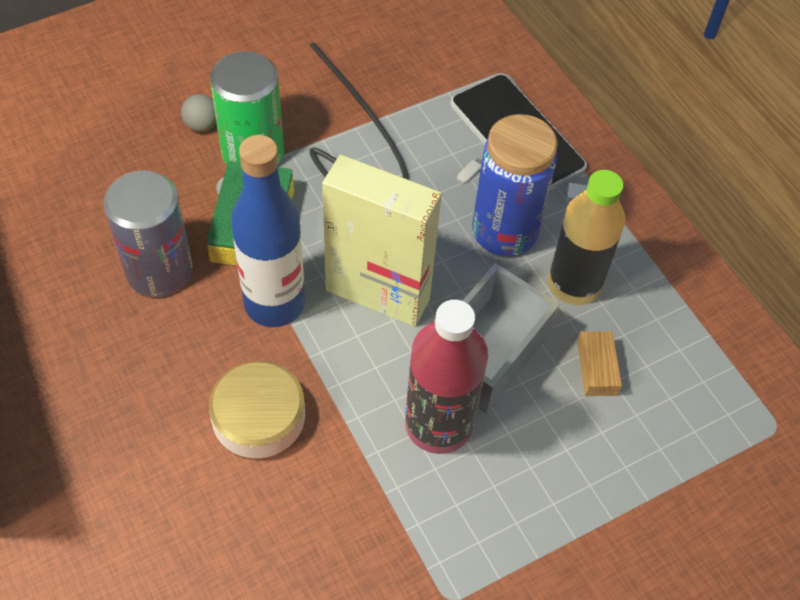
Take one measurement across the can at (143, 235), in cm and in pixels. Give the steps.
Physical size ≈ 6.4 cm
Opposite edges: (115, 244), (183, 223)
Size in pixels = √((183 − 115)² + (244 − 223)²) = 71 px
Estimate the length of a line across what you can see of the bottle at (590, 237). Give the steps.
Physical size ≈ 5.3 cm
Opposite edges: (561, 228), (616, 246)
Size in pixels = √((616 − 561)² + (246 − 228)²) = 58 px
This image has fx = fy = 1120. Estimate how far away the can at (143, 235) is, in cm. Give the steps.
Depth = focal length × physical size / size in pixels = 1120 × 6.4 / 71 = 101.0 cm
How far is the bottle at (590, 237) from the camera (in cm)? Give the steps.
Depth = focal length × physical size / size in pixels = 1120 × 5.3 / 58 = 102.3 cm
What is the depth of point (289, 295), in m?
1.04
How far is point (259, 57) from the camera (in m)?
1.10
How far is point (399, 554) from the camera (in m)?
0.97
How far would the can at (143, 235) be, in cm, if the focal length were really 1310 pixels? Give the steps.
Depth = focal length × physical size / size in pixels = 1310 × 6.4 / 71 = 118.1 cm
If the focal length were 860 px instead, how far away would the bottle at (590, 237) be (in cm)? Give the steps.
Depth = focal length × physical size / size in pixels = 860 × 5.3 / 58 = 78.6 cm
